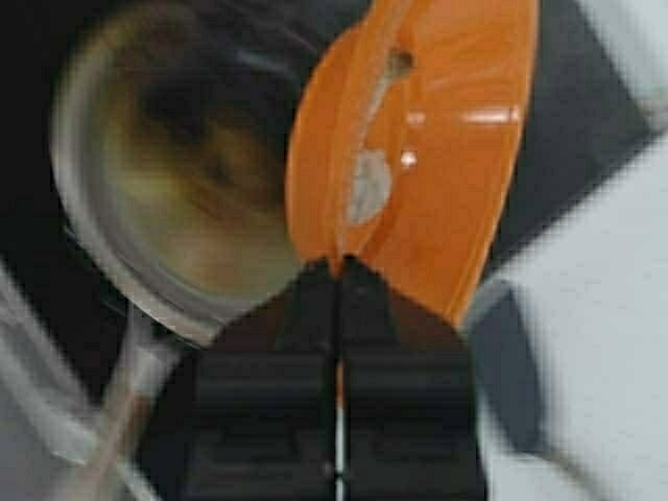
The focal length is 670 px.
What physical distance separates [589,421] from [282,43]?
1.101 feet

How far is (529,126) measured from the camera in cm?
51.3

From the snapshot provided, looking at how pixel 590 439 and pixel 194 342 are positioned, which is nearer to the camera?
pixel 194 342

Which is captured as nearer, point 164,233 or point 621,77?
point 164,233

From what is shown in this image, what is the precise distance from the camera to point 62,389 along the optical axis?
1.032 feet

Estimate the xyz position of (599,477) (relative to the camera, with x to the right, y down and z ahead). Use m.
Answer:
(0.165, 0.173, 0.471)

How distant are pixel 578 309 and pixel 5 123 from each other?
15.44 inches

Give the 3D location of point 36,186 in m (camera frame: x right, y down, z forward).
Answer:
(-0.160, -0.023, 0.325)

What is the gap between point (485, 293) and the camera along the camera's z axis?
455mm

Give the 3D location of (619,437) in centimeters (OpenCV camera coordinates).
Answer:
(18.6, 15.1, 49.1)

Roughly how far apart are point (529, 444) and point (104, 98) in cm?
33.7

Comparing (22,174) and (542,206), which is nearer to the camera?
(22,174)

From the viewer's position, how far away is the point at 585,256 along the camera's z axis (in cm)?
51.6

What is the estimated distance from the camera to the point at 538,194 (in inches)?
19.76

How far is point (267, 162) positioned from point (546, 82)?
0.861ft

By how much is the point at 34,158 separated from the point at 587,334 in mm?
386

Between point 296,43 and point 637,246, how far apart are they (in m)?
0.326

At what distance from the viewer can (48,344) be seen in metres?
0.315

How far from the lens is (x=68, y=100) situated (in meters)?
0.339

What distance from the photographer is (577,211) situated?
1.715 feet

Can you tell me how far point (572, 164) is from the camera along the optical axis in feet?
1.743
